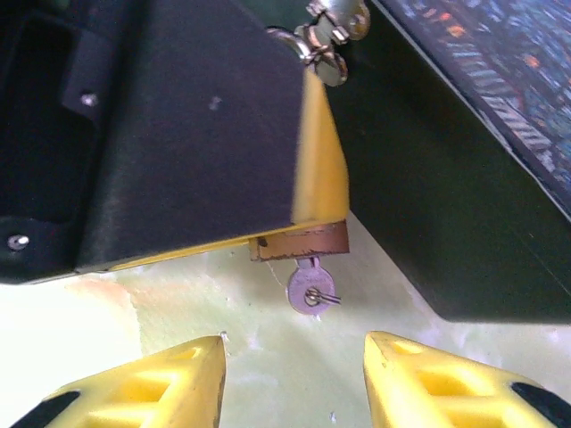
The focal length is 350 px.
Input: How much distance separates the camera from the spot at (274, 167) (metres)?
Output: 0.06 meters
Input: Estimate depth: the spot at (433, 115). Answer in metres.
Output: 0.10 meters
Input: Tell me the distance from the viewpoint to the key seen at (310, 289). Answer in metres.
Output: 0.10 meters
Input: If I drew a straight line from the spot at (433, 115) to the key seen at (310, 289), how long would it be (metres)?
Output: 0.06 meters
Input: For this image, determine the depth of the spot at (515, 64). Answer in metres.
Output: 0.09 meters
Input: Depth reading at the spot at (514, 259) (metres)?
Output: 0.10 meters
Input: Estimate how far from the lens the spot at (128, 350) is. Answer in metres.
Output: 0.13 meters
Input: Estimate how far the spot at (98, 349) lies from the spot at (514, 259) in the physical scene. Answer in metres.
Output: 0.14 meters
